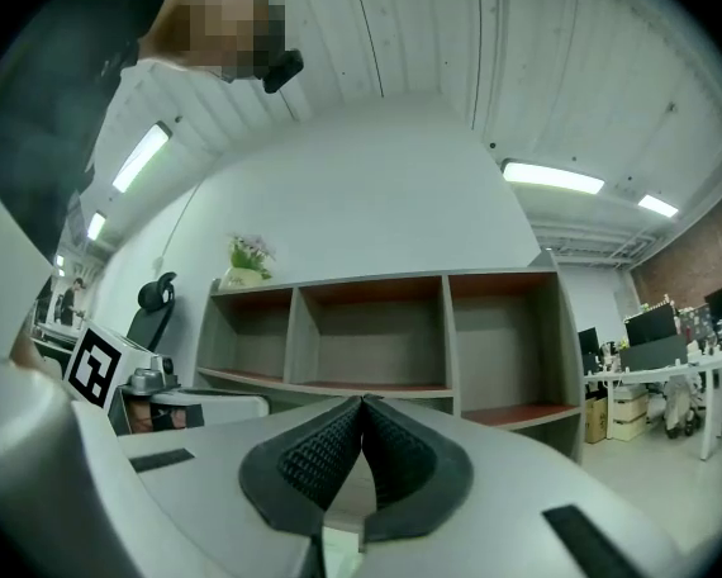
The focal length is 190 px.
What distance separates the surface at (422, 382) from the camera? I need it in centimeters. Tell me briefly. The surface at (422, 382) sits 39.1 cm from the camera.
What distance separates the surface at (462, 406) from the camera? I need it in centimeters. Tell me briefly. The surface at (462, 406) sits 34.7 cm from the camera.
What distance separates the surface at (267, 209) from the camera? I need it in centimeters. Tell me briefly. The surface at (267, 209) sits 76.4 cm from the camera.
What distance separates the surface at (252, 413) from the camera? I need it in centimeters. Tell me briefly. The surface at (252, 413) sits 14.0 cm from the camera.
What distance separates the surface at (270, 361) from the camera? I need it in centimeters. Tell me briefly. The surface at (270, 361) sits 49.1 cm from the camera.
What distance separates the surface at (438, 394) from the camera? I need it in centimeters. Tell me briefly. The surface at (438, 394) sits 26.7 cm from the camera.
